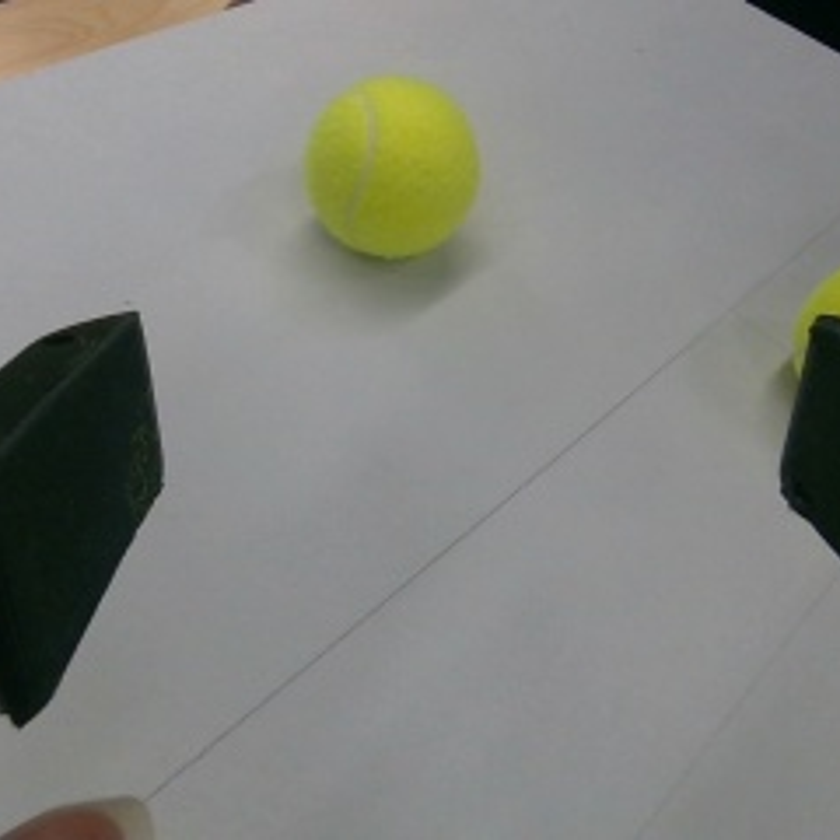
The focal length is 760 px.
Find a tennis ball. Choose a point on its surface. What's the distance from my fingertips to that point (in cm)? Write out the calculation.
Where the fingertips would meet: at (456, 387), depth ≈ 10.8 cm
Tennis ball: at (390, 155), depth ≈ 26.2 cm
Ahead = object depth - fingertip depth = 26.2 - 10.8 = 15.4 cm
Right of the fingertips ≈ -1.6 cm
Down from the fingertips ≈ -8.7 cm
Total distance = √(ahead² + right² + down²) = √(15.4² + (-1.6)² + (-8.7)²) = 17.8 cm
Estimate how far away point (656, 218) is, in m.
0.346
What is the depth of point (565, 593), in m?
0.237
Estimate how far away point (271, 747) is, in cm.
20.0
